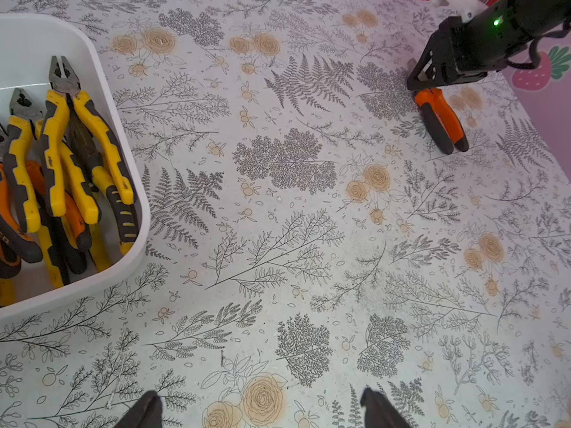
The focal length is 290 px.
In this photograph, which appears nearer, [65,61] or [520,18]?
[65,61]

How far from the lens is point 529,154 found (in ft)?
1.64

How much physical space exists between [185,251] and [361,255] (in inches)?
7.63

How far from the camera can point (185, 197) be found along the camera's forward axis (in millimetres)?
305

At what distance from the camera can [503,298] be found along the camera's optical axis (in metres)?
0.37

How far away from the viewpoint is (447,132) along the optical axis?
0.45 metres

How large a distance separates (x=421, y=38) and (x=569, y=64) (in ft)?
0.84

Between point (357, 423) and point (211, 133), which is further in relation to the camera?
point (211, 133)

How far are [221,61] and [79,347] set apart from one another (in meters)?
0.35

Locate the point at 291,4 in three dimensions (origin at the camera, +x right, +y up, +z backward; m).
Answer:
(0.008, 0.308, -0.485)

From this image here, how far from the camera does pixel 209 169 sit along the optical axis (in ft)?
1.07

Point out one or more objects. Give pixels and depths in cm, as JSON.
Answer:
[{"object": "worktop", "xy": [315, 246], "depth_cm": 32.5}, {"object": "pliers", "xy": [50, 175], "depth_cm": 21.3}]

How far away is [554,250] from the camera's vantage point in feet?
1.40

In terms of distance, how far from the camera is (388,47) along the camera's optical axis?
510 millimetres

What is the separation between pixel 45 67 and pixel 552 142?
2.542 feet

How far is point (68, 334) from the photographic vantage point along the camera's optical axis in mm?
228

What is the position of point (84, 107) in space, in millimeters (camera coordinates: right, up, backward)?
(-181, 89, -260)

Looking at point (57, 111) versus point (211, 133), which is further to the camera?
point (211, 133)
